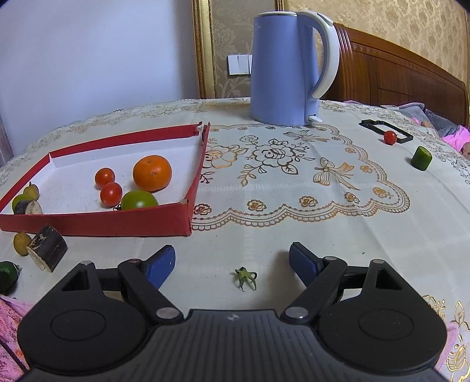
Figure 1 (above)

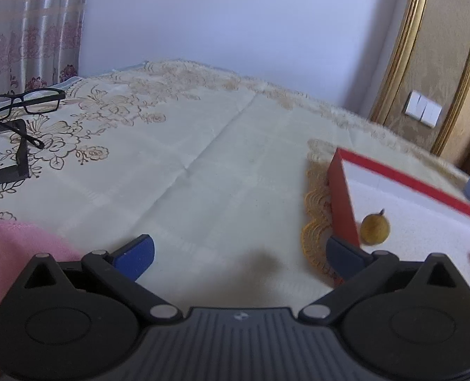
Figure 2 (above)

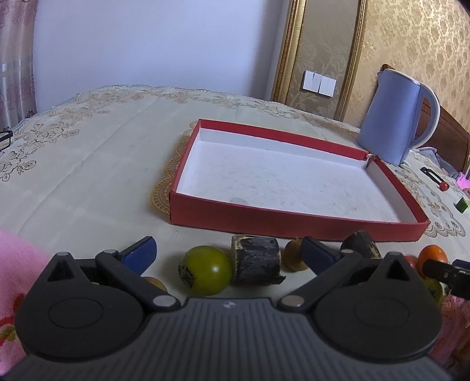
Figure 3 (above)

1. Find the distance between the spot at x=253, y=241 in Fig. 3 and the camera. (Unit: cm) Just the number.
14.0
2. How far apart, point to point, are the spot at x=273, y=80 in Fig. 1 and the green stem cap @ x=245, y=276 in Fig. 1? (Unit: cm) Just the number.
35.4
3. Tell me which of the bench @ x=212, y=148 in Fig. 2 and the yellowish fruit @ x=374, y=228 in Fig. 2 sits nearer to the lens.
yellowish fruit
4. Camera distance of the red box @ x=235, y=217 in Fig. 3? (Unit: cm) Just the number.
17.4
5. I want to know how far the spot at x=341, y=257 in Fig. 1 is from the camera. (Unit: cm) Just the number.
15.5
